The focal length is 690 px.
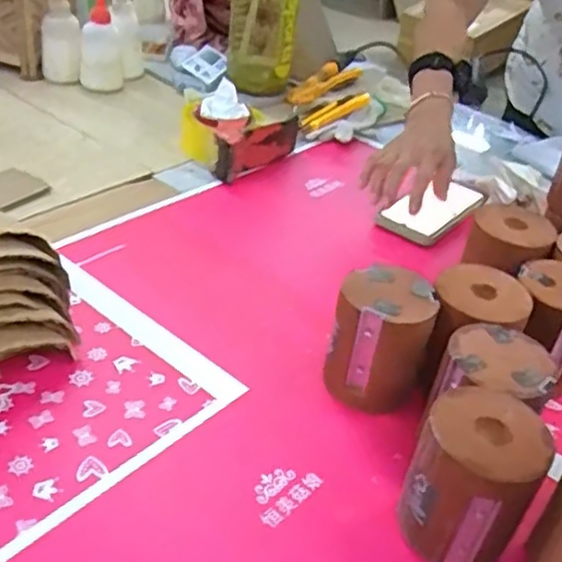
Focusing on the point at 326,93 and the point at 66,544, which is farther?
the point at 326,93

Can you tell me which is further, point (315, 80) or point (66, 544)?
point (315, 80)

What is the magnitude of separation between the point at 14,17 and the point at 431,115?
0.615 meters

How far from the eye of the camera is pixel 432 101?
85.9 cm

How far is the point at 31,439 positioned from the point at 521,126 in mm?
897

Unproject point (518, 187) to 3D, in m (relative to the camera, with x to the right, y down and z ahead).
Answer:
(0.291, -0.115, 0.848)

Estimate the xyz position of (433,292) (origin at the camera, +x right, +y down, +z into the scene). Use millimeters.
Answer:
(122, 9, 552)

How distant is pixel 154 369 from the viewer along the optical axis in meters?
0.582

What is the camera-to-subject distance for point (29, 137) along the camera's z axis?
90.0cm

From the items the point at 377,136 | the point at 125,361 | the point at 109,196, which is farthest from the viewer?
the point at 377,136

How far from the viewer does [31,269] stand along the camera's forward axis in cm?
54.5

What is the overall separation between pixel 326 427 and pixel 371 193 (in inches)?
14.08

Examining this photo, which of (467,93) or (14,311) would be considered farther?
(467,93)

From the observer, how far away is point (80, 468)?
490 mm

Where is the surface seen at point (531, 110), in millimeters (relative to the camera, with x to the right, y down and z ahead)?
(385, -263, 1067)

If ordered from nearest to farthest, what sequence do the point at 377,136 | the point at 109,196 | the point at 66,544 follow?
the point at 66,544, the point at 109,196, the point at 377,136

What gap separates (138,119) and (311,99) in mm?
267

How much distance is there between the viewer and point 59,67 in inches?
41.16

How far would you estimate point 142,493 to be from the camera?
482 millimetres

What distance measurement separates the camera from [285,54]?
1028mm

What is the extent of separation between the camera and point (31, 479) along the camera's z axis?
48.0cm

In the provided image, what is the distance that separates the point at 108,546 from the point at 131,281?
0.331 meters

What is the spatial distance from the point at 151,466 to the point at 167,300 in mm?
265
